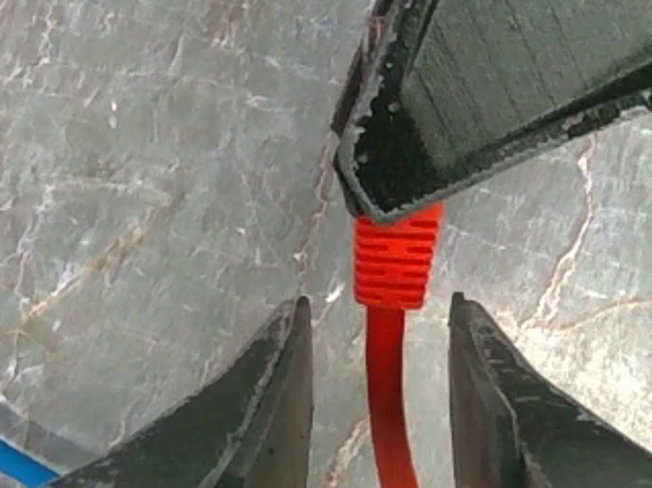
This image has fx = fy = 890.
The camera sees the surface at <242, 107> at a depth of 24 centimeters.
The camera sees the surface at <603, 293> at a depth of 24 centimeters.
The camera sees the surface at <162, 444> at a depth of 9 centimeters.
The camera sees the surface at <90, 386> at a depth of 23 centimeters.
